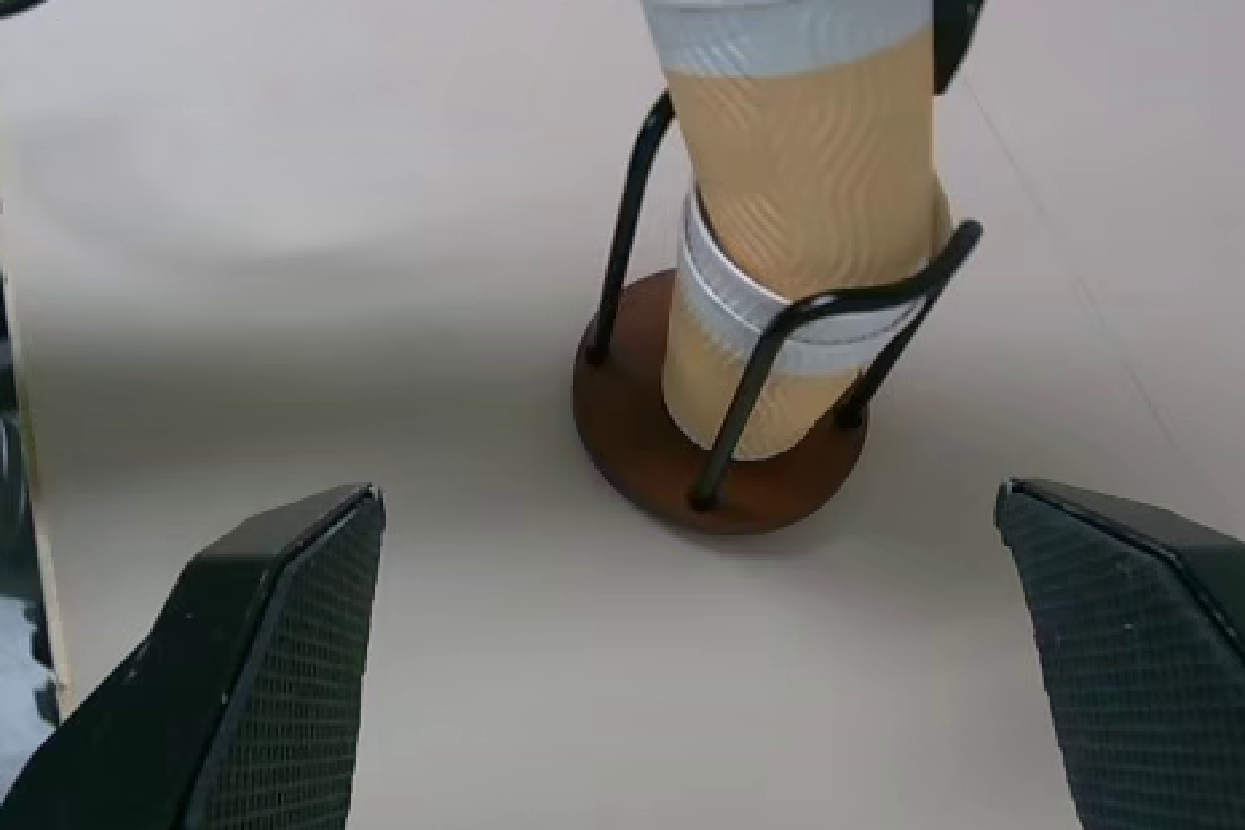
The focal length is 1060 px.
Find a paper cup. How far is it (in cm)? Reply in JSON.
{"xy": [793, 46], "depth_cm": 21.7}
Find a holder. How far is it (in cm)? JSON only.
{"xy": [692, 488], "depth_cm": 34.5}
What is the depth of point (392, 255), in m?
0.38
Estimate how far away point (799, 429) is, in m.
0.33
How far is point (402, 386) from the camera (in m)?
0.36
